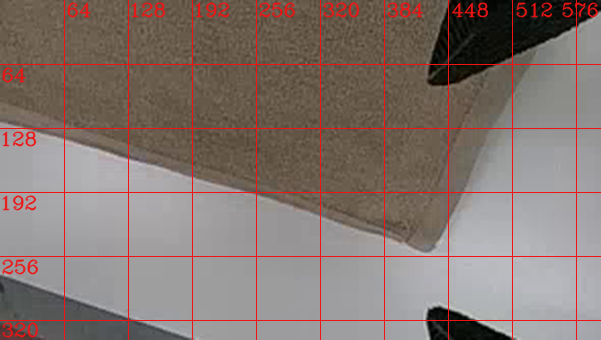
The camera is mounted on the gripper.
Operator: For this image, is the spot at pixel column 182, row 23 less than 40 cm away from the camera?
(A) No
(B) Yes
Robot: B
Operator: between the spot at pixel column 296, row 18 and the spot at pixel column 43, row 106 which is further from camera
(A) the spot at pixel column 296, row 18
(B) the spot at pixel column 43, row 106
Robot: B
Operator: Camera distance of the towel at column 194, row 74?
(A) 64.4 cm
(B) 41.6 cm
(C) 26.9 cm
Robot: C
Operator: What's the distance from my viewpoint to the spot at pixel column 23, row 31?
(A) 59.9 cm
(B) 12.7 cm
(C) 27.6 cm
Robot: C
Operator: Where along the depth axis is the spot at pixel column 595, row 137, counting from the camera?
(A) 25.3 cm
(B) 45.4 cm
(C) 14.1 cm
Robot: A
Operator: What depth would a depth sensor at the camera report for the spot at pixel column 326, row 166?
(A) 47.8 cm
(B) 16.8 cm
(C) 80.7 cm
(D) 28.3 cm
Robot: D
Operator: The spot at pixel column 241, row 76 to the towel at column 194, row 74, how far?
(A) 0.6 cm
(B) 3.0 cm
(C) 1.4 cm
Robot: B
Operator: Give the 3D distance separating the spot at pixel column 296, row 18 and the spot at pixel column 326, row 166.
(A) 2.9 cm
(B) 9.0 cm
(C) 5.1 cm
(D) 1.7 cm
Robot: B
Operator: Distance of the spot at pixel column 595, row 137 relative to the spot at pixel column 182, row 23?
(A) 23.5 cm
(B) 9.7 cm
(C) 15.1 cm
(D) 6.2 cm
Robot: A
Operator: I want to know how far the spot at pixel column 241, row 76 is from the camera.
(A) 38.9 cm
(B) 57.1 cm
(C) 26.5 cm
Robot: C
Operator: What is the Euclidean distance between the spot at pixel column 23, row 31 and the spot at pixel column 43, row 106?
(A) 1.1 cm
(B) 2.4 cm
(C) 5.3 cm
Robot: C
